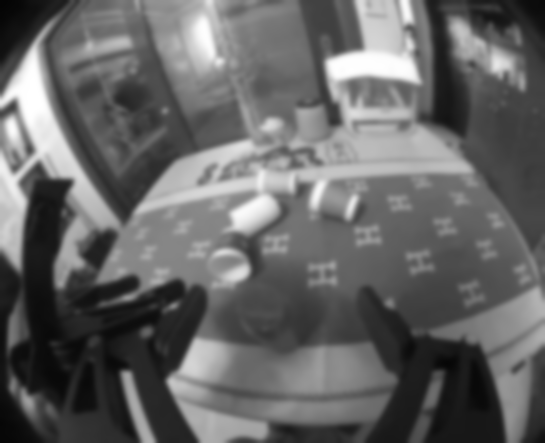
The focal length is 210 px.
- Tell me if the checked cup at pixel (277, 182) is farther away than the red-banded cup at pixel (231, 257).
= Yes
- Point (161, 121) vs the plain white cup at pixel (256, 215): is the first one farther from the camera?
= Yes
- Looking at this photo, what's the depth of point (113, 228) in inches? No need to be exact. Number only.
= 54
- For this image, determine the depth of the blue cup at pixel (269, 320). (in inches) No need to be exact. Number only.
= 8
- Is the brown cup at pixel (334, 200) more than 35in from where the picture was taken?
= No
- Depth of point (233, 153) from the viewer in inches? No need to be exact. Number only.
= 31
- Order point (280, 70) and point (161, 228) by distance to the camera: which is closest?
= point (161, 228)
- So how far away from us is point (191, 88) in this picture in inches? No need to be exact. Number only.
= 28
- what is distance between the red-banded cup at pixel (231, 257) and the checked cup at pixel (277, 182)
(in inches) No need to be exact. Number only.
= 8
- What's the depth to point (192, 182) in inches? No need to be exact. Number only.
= 27
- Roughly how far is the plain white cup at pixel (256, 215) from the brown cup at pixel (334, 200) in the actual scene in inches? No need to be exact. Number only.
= 6
